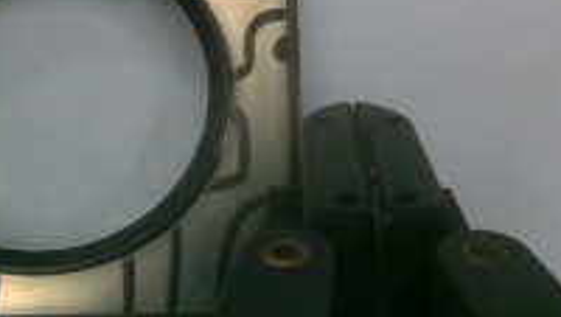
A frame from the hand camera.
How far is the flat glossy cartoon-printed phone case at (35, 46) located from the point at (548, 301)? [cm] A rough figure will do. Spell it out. eight centimetres
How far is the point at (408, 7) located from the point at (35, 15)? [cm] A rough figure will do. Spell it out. seven centimetres
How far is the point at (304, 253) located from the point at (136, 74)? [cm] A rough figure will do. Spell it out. five centimetres
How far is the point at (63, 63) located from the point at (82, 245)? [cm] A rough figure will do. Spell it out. three centimetres
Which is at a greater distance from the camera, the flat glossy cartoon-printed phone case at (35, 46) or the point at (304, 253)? the flat glossy cartoon-printed phone case at (35, 46)
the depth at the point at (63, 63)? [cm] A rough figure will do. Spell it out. ten centimetres
